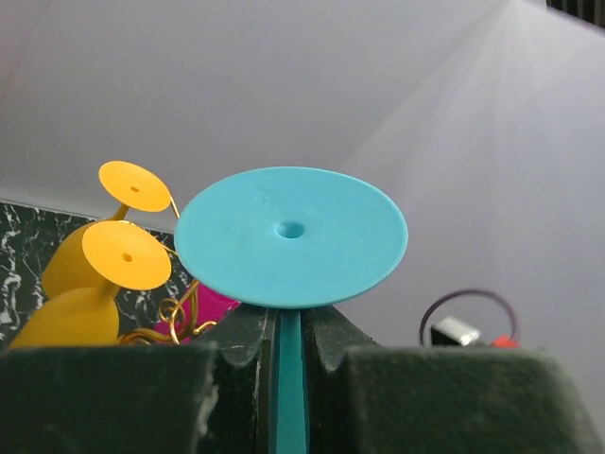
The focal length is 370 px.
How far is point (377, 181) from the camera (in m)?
1.012
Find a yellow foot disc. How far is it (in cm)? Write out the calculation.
Position in the image: (130, 183)
Edges: (99, 169), (168, 203)
Apparent span = √((168 − 99)² + (203 − 169)²) = 77 px
Real span ≈ 7.4 cm
Distance from the camera = focal length × real span / apparent span = 370 × 7.4 / 77 = 35.6 cm
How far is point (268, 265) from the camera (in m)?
0.107
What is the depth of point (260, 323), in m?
0.088
